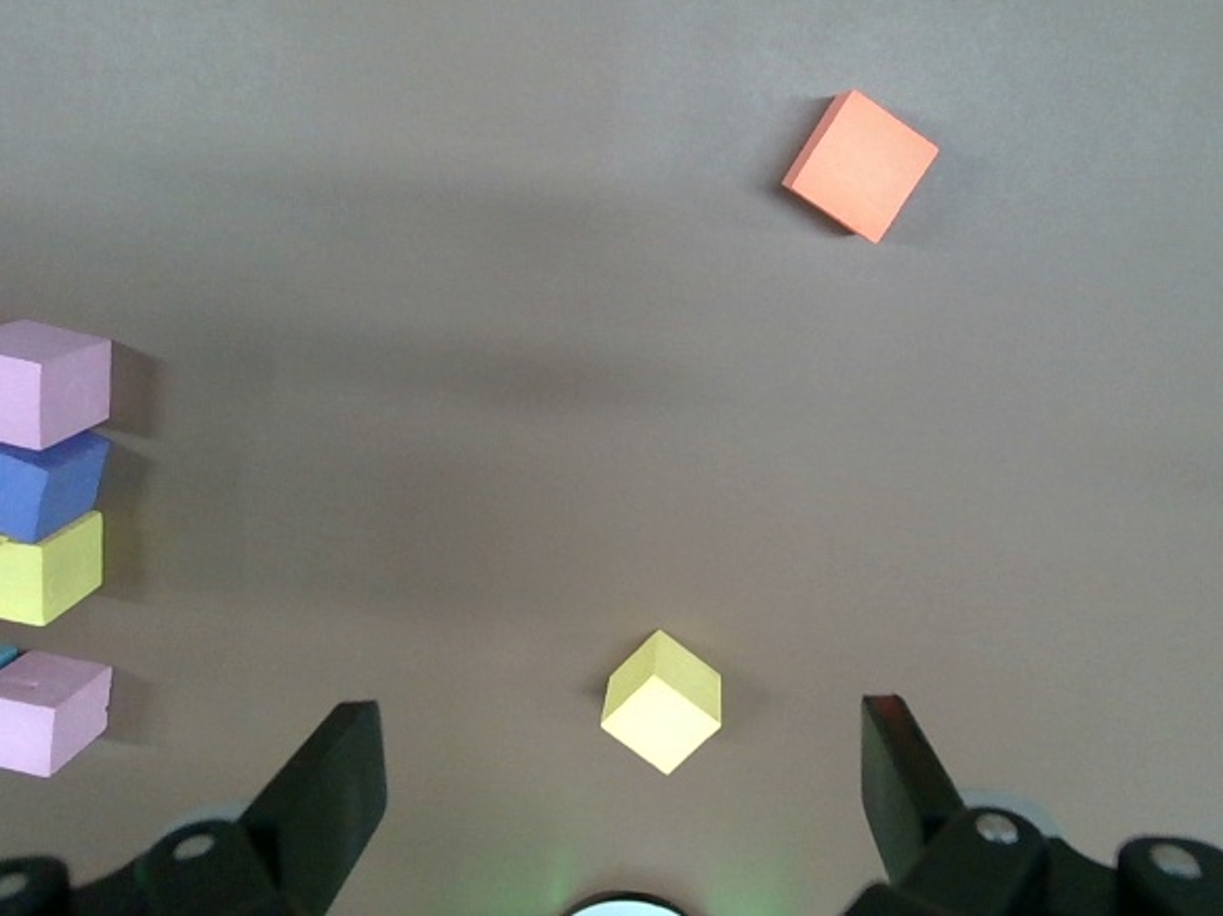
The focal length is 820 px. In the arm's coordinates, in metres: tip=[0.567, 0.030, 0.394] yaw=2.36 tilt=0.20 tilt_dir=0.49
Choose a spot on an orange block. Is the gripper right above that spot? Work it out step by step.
Orange block: pixel (862, 164)
Spot straight below the gripper: (688, 326)
Gap right in the picture ≈ 0.100 m
Gap up in the picture ≈ 0.102 m
Picture right, in the arm's axes = (cos(yaw), sin(yaw)) = (cos(2.36), sin(2.36)) = (-0.710, 0.704)
Picture up, in the arm's axes = (-sin(yaw), cos(yaw)) = (-0.704, -0.710)
Move = gap right × picture right + gap up × picture up = 0.100 × (-0.710, 0.704) + 0.102 × (-0.704, -0.710) = (-0.143, -0.002) m
Goal = tip + move = (0.567, 0.030) + (-0.143, -0.002) = (0.424, 0.028) m
Distance to move = √((-0.143)² + (-0.002)²) = 0.143 m
Lined up (within 0.02 m)? 0.143 ≥ 0.02, so no
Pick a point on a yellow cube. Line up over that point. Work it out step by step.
Yellow cube: pixel (660, 711)
Spot straight below the gripper: (688, 326)
Gap right in the picture ≈ -0.019 m
Gap up in the picture ≈ -0.262 m
Picture right, in the arm's axes = (cos(yaw), sin(yaw)) = (cos(2.36), sin(2.36)) = (-0.710, 0.704)
Picture up, in the arm's axes = (-sin(yaw), cos(yaw)) = (-0.704, -0.710)
Move = gap right × picture right + gap up × picture up = -0.019 × (-0.710, 0.704) + (-0.262) × (-0.704, -0.710) = (0.198, 0.173) m
Goal = tip + move = (0.567, 0.030) + (0.198, 0.173) = (0.765, 0.203) m
Distance to move = √(0.198² + 0.173²) = 0.263 m
Lined up to begin with (within 0.02 m)? 0.263 ≥ 0.02, so no
